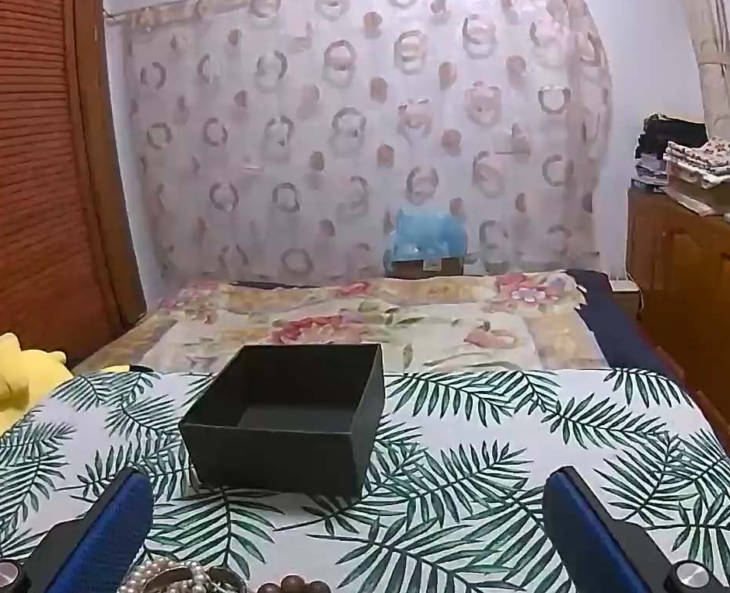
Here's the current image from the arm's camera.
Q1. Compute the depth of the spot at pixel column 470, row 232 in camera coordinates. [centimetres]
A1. 219.7cm

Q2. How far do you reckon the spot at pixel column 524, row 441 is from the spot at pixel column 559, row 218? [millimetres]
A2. 1968mm

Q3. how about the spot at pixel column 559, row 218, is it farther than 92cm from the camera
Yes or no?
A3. Yes

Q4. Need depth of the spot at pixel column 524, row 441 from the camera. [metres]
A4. 0.348m

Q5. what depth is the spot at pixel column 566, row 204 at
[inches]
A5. 81.4in

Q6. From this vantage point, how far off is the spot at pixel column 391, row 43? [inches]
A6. 77.7in

